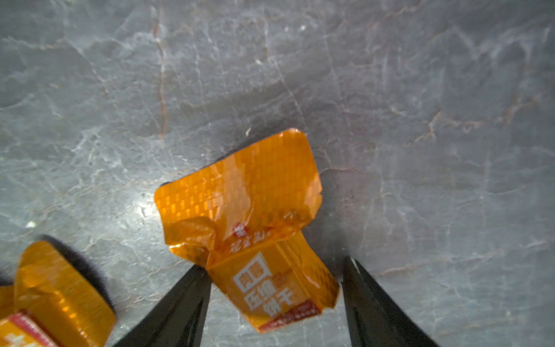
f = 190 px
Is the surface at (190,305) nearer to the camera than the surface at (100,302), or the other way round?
surface at (190,305)
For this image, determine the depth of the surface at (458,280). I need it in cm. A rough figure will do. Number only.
10
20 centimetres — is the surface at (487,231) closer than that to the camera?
yes
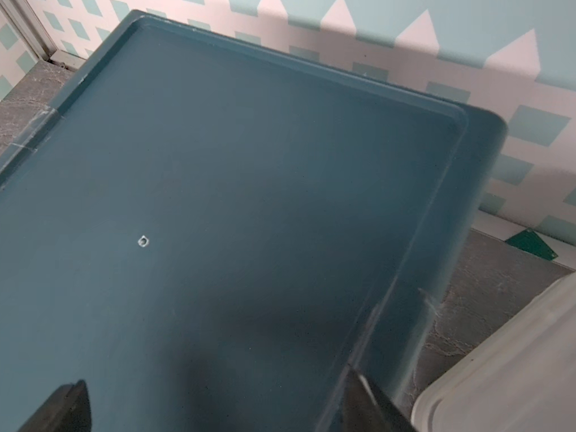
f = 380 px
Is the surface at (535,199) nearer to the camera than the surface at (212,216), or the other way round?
surface at (212,216)
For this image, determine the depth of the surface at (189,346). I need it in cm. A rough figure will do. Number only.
12
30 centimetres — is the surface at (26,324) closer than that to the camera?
yes
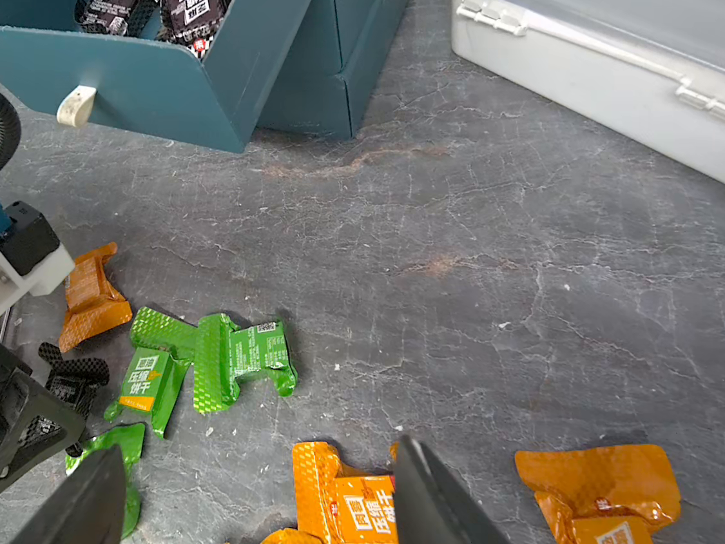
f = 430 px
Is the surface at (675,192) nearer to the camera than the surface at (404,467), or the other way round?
surface at (404,467)
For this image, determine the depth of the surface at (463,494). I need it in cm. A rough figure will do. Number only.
9
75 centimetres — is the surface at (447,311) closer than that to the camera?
yes
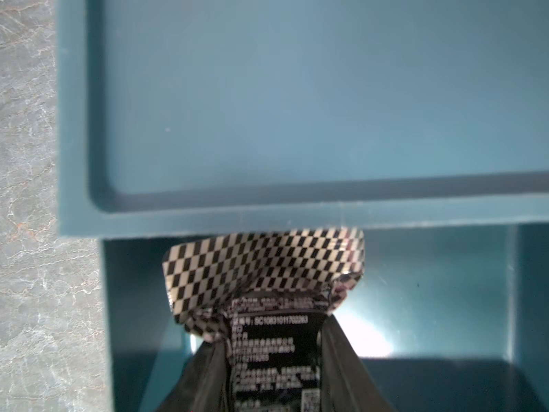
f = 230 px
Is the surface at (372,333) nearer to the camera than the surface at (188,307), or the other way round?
surface at (188,307)
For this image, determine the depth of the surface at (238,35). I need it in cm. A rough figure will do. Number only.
6
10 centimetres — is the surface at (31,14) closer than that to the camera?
no
